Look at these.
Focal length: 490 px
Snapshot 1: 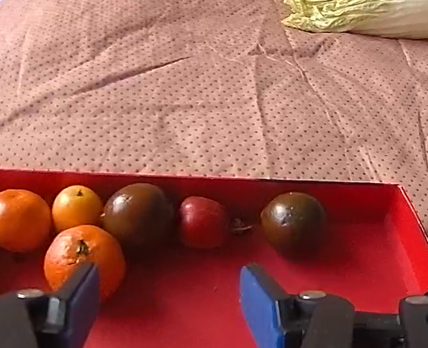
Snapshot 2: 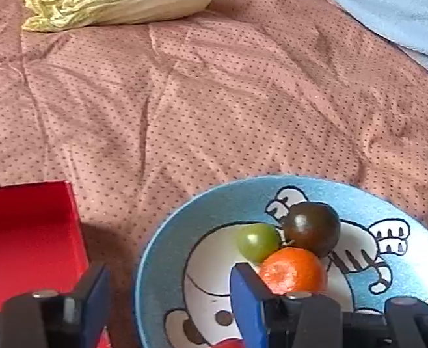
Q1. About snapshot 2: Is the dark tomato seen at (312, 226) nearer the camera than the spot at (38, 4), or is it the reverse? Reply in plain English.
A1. I'd say the dark tomato seen at (312, 226).

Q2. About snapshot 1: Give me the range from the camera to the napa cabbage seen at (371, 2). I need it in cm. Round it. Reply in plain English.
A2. Looks like 48 cm.

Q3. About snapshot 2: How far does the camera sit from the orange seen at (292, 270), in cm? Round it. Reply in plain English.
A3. It's 26 cm away.

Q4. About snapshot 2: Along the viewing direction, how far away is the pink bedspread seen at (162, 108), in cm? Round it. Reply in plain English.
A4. The pink bedspread seen at (162, 108) sits about 40 cm away.

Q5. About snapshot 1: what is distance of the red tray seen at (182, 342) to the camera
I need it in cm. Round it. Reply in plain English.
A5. Approximately 23 cm.

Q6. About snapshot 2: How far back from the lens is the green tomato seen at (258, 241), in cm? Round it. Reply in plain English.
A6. 29 cm, roughly.

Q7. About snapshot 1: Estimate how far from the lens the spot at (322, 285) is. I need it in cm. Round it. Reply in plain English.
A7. Roughly 27 cm from the viewpoint.

